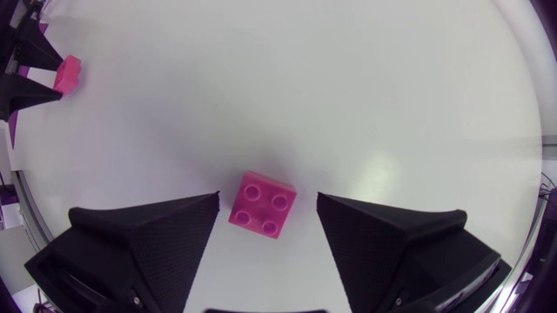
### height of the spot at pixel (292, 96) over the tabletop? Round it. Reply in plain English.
It's 0.00 m up.

